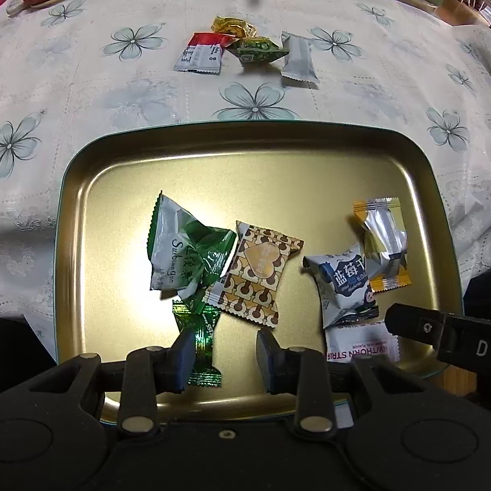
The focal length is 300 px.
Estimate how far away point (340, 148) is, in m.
0.246
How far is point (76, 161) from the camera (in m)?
0.203
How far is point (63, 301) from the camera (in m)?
0.189
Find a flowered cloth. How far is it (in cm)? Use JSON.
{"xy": [39, 83], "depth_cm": 25.4}
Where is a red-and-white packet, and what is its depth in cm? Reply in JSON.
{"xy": [201, 55], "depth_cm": 26.1}
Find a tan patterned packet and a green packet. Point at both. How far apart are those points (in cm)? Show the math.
Tan patterned packet: pixel (244, 292), depth ≈ 20.4 cm
Green packet: pixel (188, 254), depth ≈ 19.3 cm
Offset in the image plane ≈ 4.5 cm
Depth offset = 20.4 - 19.3 = 1.1 cm
Straight-line distance = sqrt(offset in the image plane^2 + depth offset^2) = sqrt(4.5^2 + 1.1^2) = 4.6 cm
